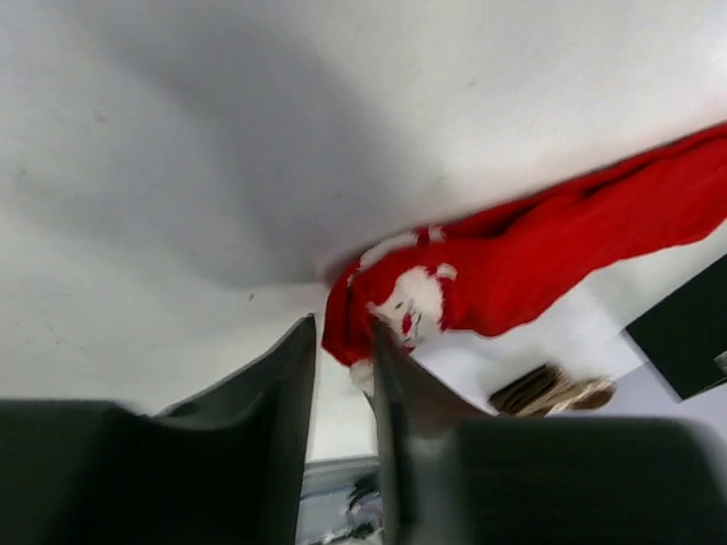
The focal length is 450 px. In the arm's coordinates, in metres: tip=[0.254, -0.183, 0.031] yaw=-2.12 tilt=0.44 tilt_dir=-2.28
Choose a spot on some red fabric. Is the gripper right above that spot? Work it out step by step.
Red fabric: pixel (520, 252)
Where the gripper would land: (339, 318)
Offset right in the picture ≈ 0.073 m
Offset up in the picture ≈ 0.002 m
Picture right, in the arm's axes = (cos(yaw), sin(yaw)) = (cos(-2.12), sin(-2.12)) = (-0.522, -0.853)
Picture up, in the arm's axes = (-sin(yaw), cos(yaw)) = (0.853, -0.522)
Move = offset right × picture right + offset up × picture up = 0.073 × (-0.522, -0.853) + 0.002 × (0.853, -0.522) = (-0.036, -0.063) m
Goal = tip + move = (0.254, -0.183) + (-0.036, -0.063) = (0.218, -0.246) m
Distance to move = √((-0.036)² + (-0.063)²) = 0.073 m
Lined up (within 0.02 m)? 0.073 ≥ 0.02, so no
